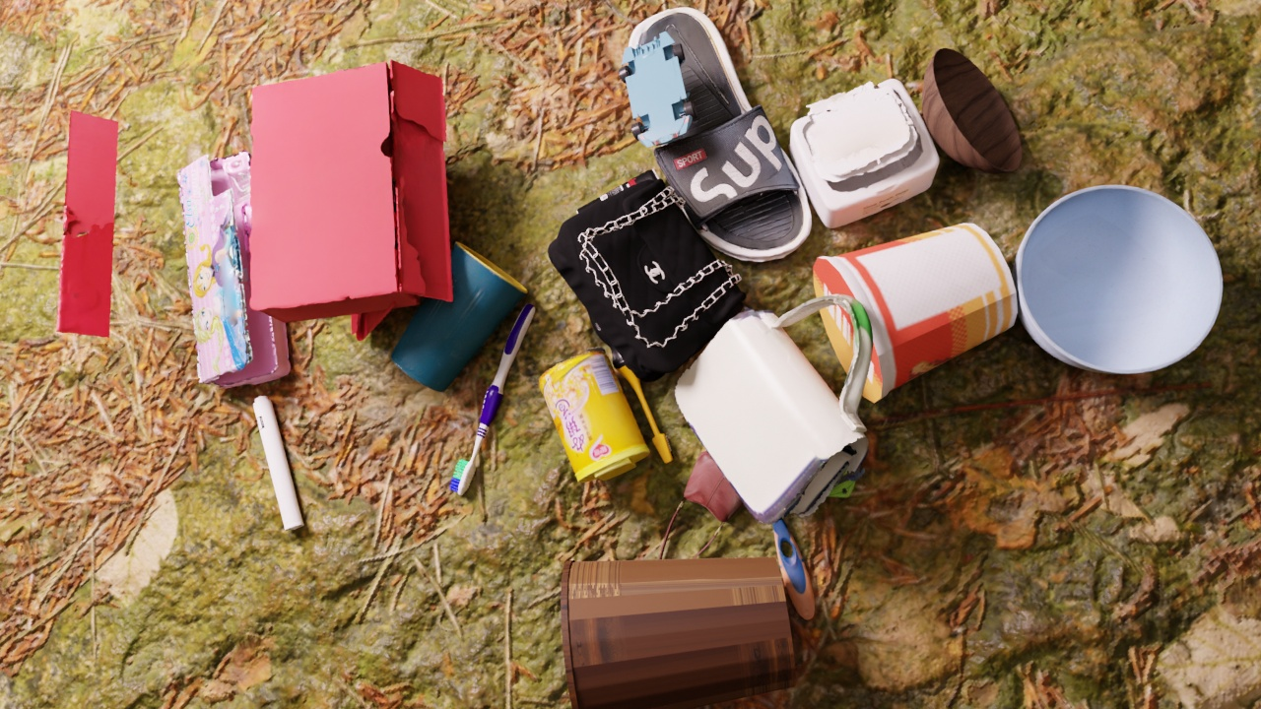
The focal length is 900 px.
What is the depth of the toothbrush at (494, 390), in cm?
83.1
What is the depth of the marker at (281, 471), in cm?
85.9
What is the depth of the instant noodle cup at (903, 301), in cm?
73.1
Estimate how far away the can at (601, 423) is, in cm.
78.5
